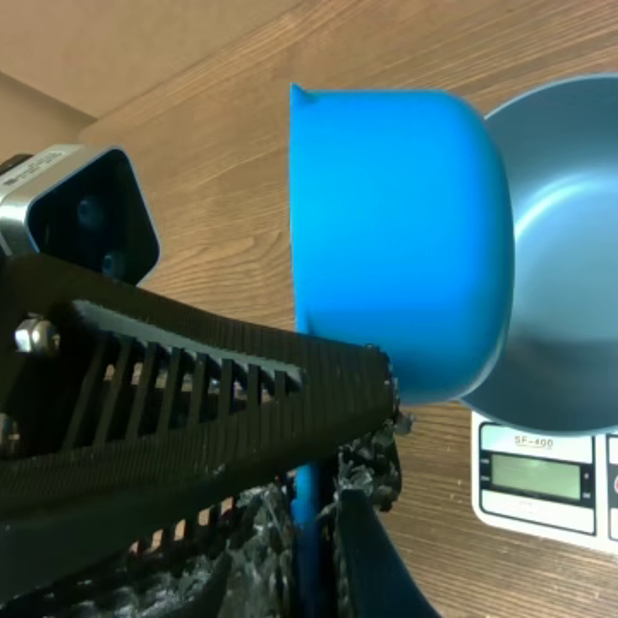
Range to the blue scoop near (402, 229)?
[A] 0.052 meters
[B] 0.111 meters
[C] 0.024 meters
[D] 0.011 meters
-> B
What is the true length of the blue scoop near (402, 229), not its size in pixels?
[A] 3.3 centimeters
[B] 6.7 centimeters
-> B
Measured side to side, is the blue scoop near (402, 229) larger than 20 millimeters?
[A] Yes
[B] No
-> A
